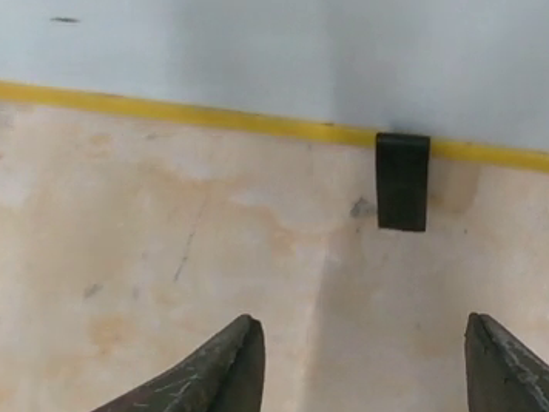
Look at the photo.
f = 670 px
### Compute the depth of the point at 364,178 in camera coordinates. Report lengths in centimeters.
~19.4 cm

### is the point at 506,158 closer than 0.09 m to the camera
No

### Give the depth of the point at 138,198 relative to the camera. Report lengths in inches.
~8.3 in

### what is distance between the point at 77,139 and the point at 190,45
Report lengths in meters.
~0.073 m

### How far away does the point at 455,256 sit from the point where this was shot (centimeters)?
~18.6 cm

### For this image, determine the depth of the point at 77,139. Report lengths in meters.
~0.216 m

